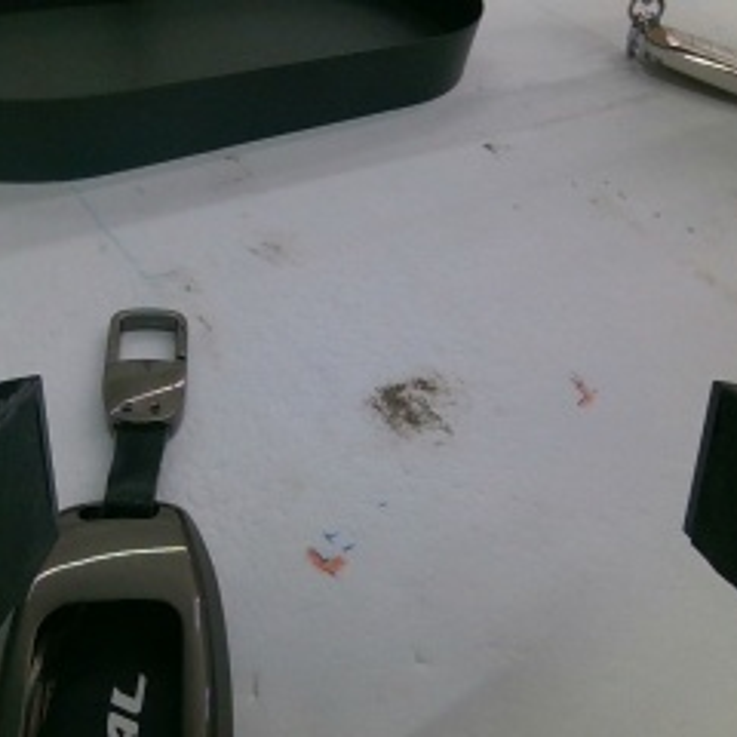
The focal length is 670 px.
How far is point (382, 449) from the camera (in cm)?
17.8
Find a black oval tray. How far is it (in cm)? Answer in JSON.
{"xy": [161, 87], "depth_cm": 22.8}
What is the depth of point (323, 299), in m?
0.21
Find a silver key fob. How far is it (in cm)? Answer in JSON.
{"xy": [707, 62], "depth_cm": 36.7}
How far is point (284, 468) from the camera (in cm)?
17.0
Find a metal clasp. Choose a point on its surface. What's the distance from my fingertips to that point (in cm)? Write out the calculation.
Where the fingertips would meet: pixel (361, 412), depth ≈ 11.4 cm
Metal clasp: pixel (142, 388), depth ≈ 16.9 cm
Ahead = object depth - fingertip depth = 16.9 - 11.4 = 5.5 cm
Right of the fingertips ≈ -5.1 cm
Down from the fingertips ≈ -0.2 cm
Distance = √(ahead² + right² + down²) = √(5.5² + (-5.1)² + (-0.2)²) = 7.5 cm
